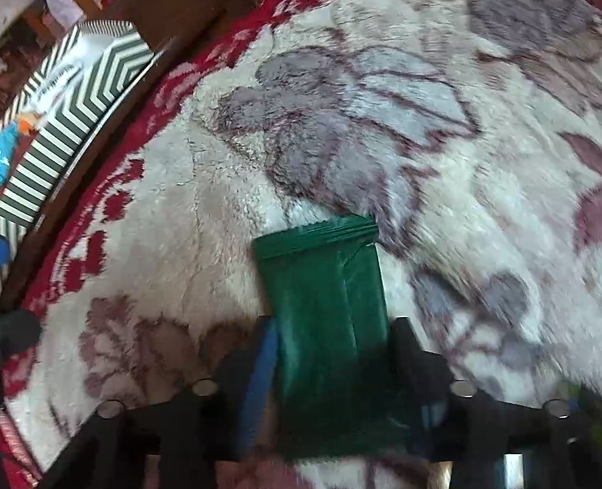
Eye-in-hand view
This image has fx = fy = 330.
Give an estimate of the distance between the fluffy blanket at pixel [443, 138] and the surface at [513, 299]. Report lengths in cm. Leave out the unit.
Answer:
8.2
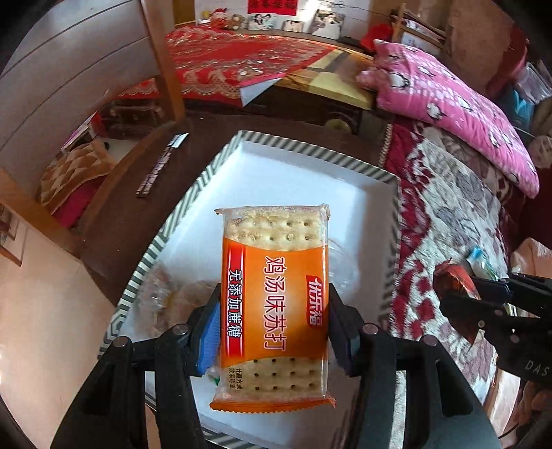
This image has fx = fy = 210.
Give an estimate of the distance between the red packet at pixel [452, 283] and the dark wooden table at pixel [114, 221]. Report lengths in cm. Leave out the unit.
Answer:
37.6
